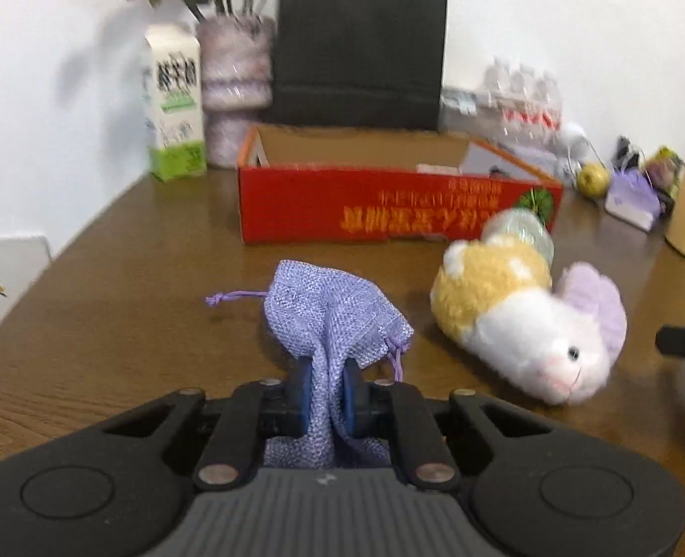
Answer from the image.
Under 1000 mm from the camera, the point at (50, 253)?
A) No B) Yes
B
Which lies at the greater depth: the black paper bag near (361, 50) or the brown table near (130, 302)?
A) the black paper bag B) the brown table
A
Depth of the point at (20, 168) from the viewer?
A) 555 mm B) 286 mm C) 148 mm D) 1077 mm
A
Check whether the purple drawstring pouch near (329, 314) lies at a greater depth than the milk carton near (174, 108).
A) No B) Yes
A
